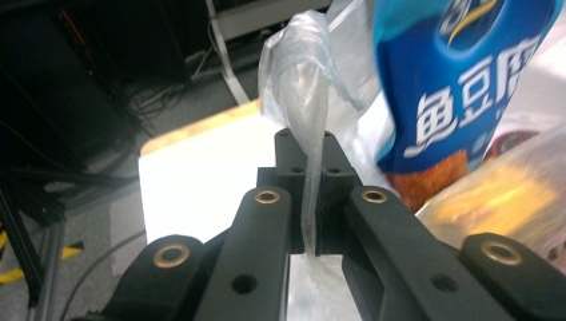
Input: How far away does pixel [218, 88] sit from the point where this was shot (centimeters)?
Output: Pixel [218, 88] sits about 174.6cm away.
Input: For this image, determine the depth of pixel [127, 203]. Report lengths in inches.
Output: That's 47.6in.
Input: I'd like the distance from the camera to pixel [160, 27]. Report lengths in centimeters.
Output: It's about 147.7cm away.
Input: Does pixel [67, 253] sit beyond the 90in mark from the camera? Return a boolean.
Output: false
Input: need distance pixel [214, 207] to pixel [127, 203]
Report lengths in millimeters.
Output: roughly 1061mm
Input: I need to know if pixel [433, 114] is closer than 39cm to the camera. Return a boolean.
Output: true
